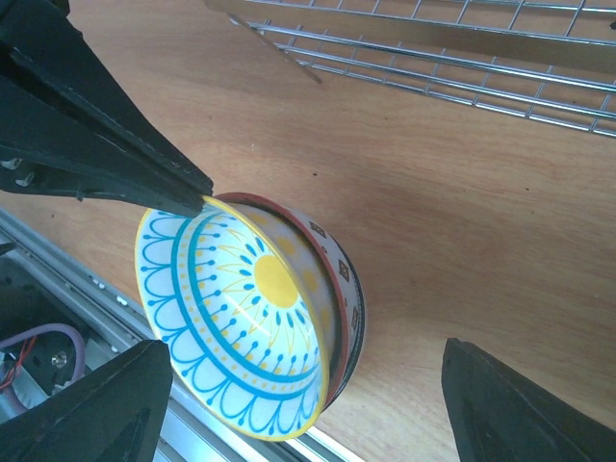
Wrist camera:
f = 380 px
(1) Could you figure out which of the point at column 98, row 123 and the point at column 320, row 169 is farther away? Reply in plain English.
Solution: I'd go with the point at column 320, row 169.
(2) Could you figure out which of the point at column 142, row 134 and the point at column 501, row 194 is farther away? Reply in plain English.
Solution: I'd go with the point at column 501, row 194.
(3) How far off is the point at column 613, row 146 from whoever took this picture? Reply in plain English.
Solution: Its depth is about 7.9 inches.
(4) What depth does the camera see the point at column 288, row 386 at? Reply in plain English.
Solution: The camera is 7.3 inches from the point at column 288, row 386.
